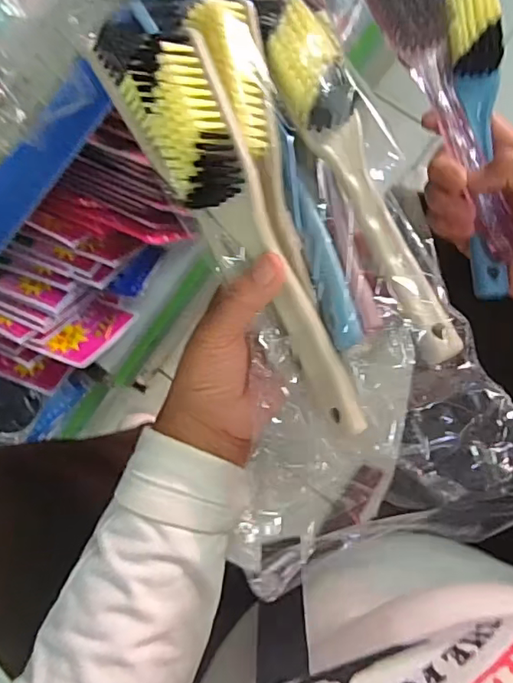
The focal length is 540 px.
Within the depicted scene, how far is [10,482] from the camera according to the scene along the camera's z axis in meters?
0.506

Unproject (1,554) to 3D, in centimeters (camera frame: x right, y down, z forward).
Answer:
(-20.9, 17.4, 49.5)

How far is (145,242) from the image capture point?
2.300 feet

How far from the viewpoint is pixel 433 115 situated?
325 millimetres

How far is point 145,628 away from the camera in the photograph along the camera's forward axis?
316 mm

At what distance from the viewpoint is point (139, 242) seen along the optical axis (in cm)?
70.5

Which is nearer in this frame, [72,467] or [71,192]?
[72,467]

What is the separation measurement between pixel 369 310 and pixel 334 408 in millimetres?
57

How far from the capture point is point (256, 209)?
0.274m

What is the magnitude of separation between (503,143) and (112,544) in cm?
34.3

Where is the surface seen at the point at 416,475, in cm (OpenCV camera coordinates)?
(8.7, 7.1, 28.9)

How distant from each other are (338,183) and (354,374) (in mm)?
107

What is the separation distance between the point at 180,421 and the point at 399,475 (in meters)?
0.132

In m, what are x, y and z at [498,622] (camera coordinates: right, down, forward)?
(0.122, 0.140, 0.271)

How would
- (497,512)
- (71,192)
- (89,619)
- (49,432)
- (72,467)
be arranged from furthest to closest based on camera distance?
(49,432) > (71,192) > (72,467) > (89,619) > (497,512)

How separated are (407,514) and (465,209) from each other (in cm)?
19.1

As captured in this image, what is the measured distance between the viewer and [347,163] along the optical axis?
0.290m

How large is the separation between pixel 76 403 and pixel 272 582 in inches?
22.10

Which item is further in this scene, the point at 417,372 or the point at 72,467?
the point at 72,467

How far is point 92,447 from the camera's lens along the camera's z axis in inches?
21.11

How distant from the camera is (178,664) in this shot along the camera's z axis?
0.340 metres

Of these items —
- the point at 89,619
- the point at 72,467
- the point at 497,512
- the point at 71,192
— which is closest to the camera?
the point at 497,512
